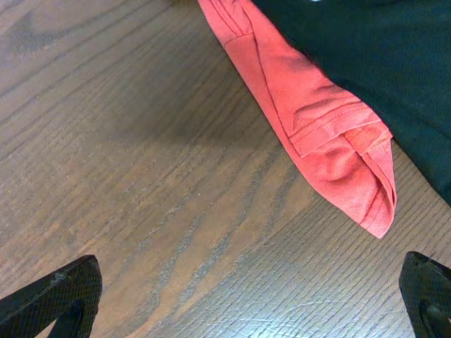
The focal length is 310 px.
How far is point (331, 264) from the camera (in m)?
0.222
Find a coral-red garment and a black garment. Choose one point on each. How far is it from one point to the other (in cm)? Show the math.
Coral-red garment: at (333, 134), depth ≈ 21.3 cm
Black garment: at (442, 60), depth ≈ 22.7 cm
Offset across the image ≈ 10.4 cm
Depth offset = 22.7 − 21.3 = 1.4 cm
Straight-line distance = √(offset across the image² + depth offset²) = √(10.4² + 1.4²) = 10.5 cm
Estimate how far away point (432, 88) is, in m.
0.223
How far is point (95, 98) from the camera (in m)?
0.254
